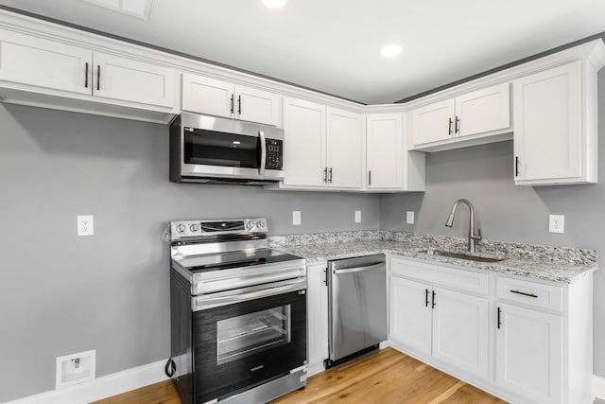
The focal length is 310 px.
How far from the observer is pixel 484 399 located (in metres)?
2.05

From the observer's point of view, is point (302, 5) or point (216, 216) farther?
point (216, 216)

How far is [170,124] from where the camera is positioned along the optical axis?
89.8 inches

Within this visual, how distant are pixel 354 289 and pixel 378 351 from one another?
67 centimetres

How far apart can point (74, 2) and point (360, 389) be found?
2996mm

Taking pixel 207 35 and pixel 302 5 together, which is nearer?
pixel 302 5

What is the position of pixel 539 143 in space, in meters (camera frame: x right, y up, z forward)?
(1.59, 0.39, 2.09)

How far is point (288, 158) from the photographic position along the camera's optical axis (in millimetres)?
2568

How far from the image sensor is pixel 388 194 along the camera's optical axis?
11.6ft

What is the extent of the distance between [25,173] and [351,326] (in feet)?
8.07

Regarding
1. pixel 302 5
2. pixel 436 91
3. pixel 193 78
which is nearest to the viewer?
pixel 302 5

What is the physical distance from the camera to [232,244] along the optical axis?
2.48 meters

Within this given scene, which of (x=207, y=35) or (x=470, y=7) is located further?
(x=207, y=35)

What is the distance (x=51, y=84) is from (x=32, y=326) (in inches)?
56.8

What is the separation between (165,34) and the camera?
2.09m

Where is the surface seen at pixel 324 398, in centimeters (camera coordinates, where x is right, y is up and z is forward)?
(15, -131, 206)

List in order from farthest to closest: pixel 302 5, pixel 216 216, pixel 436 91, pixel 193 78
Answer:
pixel 436 91 → pixel 216 216 → pixel 193 78 → pixel 302 5

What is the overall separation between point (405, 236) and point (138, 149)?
264cm

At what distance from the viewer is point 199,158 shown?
6.81 ft

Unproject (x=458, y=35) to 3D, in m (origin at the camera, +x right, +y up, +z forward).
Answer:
(1.05, 1.11, 2.07)

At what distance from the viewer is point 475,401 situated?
6.68 ft

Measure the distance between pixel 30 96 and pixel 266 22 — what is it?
4.65 feet

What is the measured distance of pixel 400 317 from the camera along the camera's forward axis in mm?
2689
